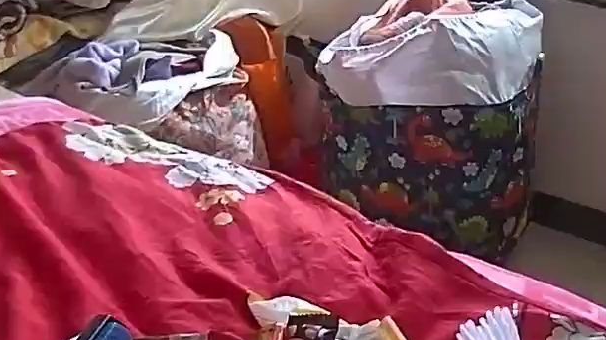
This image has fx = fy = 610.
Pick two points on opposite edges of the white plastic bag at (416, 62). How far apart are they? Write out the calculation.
Actual size ≈ 49.7 cm
Opposite edges: (322, 76), (539, 45)
Apparent size = √((539 − 322)² + (76 − 45)²) = 219 px
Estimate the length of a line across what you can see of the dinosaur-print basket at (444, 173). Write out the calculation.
Actual size ≈ 50.2 cm
Opposite edges: (321, 149), (532, 160)
Apparent size = √((532 − 321)² + (160 − 149)²) = 211 px
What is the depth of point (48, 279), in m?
0.39
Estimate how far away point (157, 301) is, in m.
0.39
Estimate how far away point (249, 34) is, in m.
1.69
